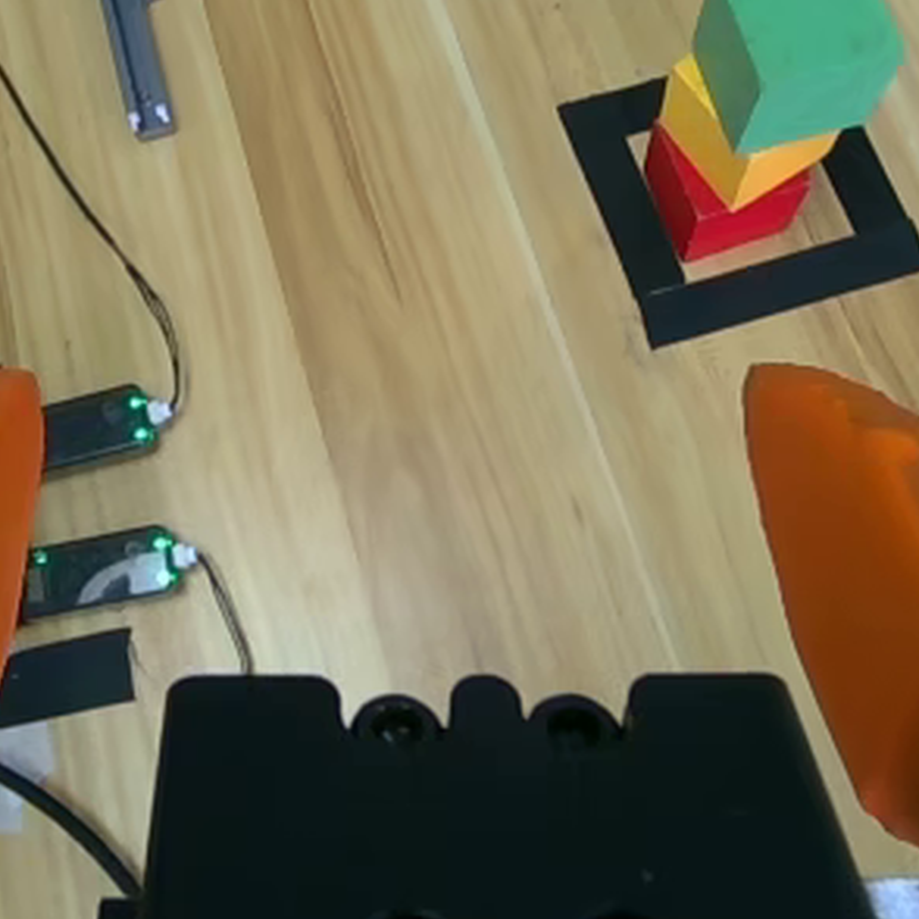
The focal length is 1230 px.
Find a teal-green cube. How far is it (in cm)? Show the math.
Pixel: (795, 32)
Edges: (702, 68), (892, 19)
Size in pixels = sqrt((892 - 702)^2 + (68 - 19)^2) = 196 px
Physical size ≈ 5.3 cm
Distance from the camera = focal length * physical size / size in pixels = 1230 * 5.3 / 196 = 33.3 cm
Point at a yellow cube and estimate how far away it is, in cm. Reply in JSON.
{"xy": [739, 176], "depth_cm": 37.9}
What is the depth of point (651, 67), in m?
0.47
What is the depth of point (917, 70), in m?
0.45
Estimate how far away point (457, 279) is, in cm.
44.7
